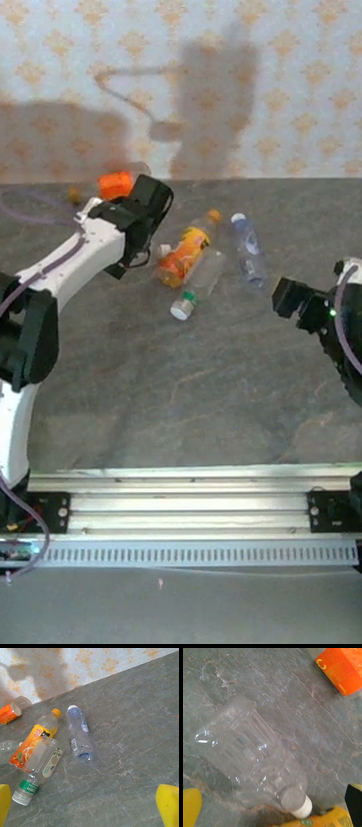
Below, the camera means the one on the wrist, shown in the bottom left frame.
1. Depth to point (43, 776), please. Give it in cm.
About 33.5 cm
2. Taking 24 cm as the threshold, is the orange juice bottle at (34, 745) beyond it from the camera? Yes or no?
Yes
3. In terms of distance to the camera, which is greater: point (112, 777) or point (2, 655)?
Point (2, 655)
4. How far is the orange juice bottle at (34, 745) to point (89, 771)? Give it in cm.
About 15.8 cm
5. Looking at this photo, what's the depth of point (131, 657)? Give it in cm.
About 49.1 cm
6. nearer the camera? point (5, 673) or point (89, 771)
Point (89, 771)
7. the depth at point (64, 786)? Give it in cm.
About 33.8 cm
